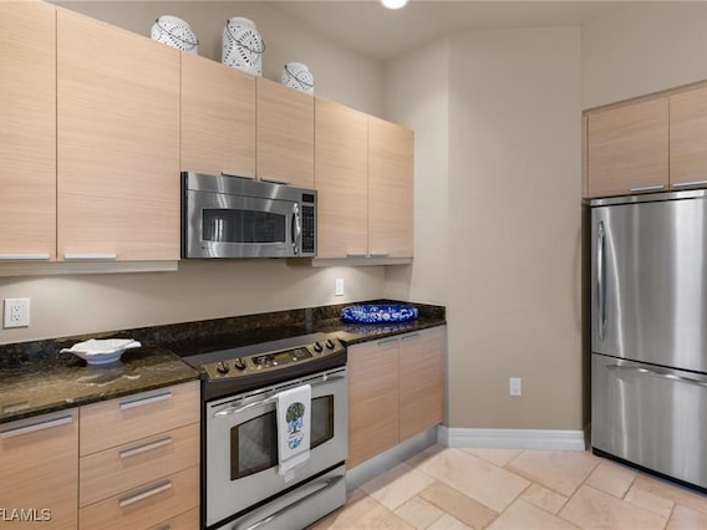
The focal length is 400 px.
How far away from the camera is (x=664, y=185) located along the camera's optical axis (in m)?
2.37

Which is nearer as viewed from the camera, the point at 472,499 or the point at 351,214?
the point at 472,499

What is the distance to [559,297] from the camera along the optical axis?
9.00 ft

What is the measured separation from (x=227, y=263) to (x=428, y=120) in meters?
1.80

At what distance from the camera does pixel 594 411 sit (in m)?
2.67

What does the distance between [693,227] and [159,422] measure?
113 inches

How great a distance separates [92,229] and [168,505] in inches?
45.6

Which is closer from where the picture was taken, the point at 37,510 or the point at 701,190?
the point at 37,510

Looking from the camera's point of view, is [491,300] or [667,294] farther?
[491,300]

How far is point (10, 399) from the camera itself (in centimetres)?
136

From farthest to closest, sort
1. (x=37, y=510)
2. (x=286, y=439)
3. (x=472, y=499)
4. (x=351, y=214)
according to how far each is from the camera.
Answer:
(x=351, y=214)
(x=472, y=499)
(x=286, y=439)
(x=37, y=510)

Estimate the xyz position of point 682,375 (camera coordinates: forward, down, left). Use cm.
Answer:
(226, 64, -191)

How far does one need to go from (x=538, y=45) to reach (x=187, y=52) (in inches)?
90.2

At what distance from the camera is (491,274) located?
111 inches

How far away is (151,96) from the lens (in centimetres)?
182

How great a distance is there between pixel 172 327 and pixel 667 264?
285 centimetres

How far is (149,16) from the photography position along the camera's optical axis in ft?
6.88

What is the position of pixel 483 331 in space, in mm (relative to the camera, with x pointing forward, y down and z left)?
(2834, 478, -935)

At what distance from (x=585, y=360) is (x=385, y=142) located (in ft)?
6.90

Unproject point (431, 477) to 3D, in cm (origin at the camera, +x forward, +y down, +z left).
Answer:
(246, 132, -48)

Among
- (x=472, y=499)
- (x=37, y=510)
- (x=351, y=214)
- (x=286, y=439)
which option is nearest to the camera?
(x=37, y=510)

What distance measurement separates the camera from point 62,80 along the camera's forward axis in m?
1.60

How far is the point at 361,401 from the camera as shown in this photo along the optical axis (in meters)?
2.34
